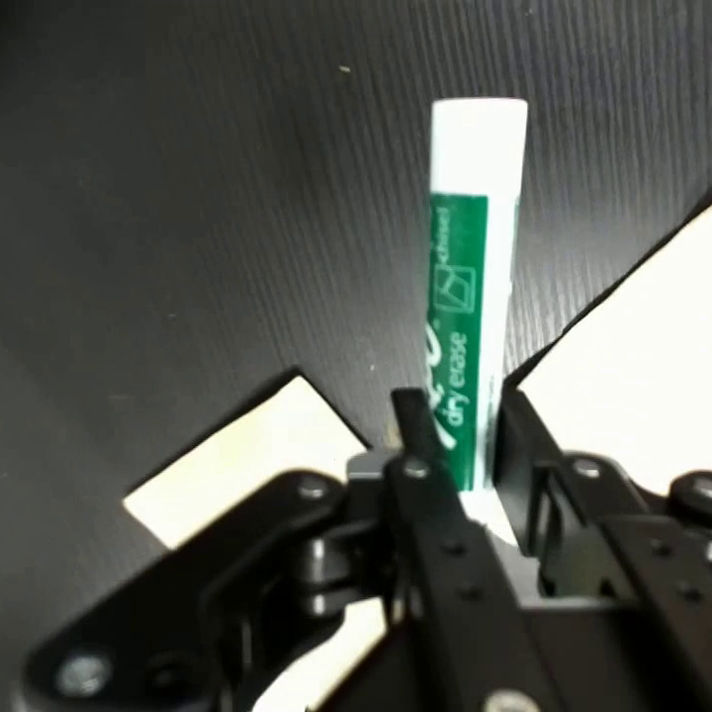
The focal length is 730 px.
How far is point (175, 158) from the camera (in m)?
0.259
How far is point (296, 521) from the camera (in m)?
0.111
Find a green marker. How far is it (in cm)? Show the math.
Pixel: (471, 296)
Endpoints: (428, 290), (510, 296)
Size in pixels = sqrt((510 - 428)**2 + (296 - 290)**2) = 82 px
Real size ~ 1.6 cm
Depth = focal length * real size / size in pixels = 730 * 1.6 / 82 = 14.2 cm
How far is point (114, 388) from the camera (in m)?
0.300
